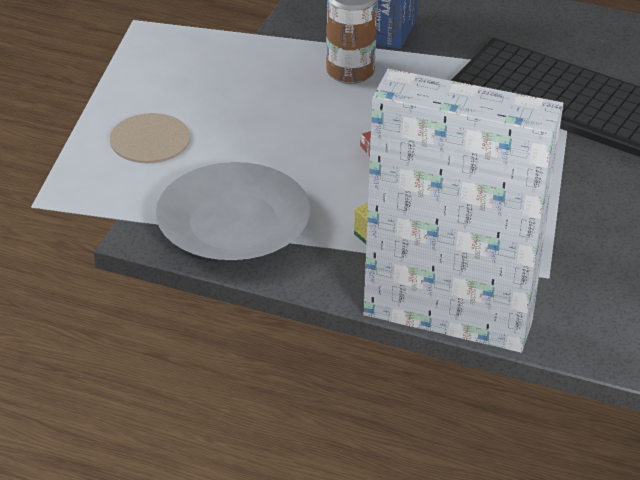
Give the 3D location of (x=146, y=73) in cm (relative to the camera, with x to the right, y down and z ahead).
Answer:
(-23.5, -22.6, 203.3)

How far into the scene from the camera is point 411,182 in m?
1.534

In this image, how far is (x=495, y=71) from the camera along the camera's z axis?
6.611 feet

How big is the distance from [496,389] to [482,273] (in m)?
1.251

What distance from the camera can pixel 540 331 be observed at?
1.659 metres

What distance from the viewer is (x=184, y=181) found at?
1.824 metres

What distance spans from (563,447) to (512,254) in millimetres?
1217

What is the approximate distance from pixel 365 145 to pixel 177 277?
32.0cm

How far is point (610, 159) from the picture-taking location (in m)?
1.899

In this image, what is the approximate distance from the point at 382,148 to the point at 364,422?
1.284 metres

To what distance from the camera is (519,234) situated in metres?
1.531

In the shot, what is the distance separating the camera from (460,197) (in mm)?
1526

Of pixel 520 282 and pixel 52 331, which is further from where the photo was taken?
pixel 52 331

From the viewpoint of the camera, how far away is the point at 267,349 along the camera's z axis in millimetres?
2871

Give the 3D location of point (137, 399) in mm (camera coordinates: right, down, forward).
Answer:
(-337, 294, 2768)

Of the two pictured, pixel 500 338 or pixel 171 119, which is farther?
pixel 171 119

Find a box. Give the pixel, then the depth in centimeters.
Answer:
[458, 206], 153.4 centimeters

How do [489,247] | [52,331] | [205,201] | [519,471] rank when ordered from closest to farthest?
[489,247]
[205,201]
[519,471]
[52,331]
